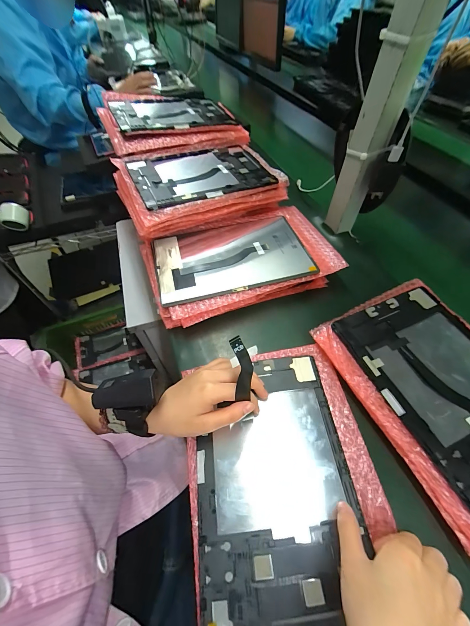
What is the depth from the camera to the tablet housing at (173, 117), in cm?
57.6
